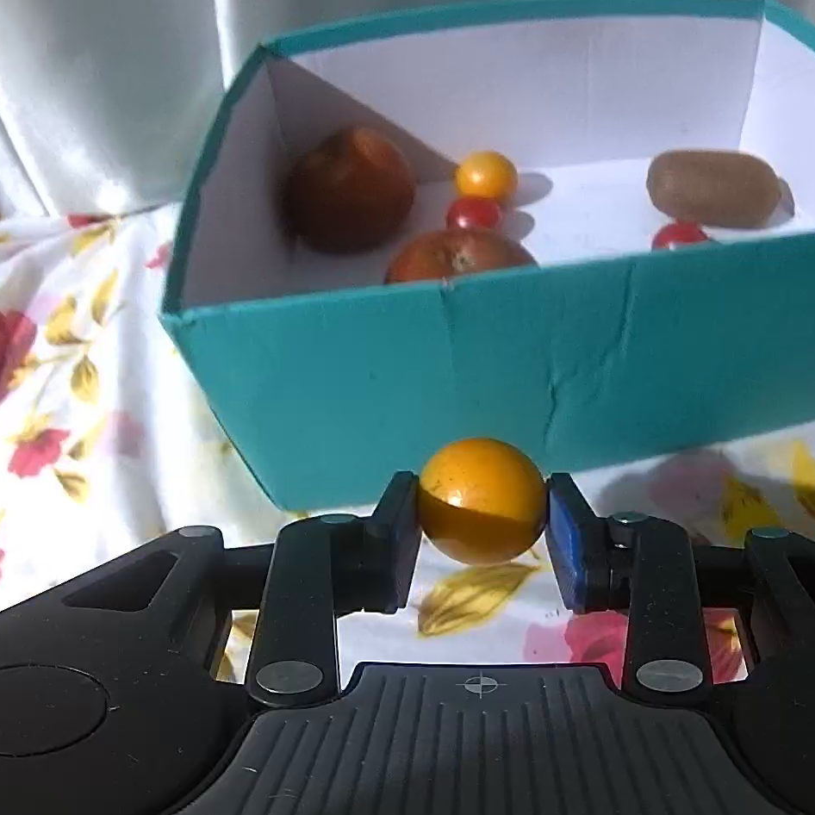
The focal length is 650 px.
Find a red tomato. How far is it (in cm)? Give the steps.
Location: (478, 207)
Endpoints: (447, 212), (502, 213)
Apparent span = sqrt((502 - 447)**2 + (213 - 212)**2) = 55 px
Real span ~ 2.8 cm
Distance = focal length * real span / apparent span = 650 * 2.8 / 55 = 33.1 cm
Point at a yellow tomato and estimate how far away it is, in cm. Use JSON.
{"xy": [483, 498], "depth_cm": 12.6}
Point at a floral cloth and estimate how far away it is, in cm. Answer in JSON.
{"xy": [0, 420], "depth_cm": 27.8}
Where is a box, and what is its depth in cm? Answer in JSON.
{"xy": [617, 351], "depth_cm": 18.8}
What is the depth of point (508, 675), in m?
0.06
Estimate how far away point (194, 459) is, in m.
0.26
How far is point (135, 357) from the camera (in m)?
0.30
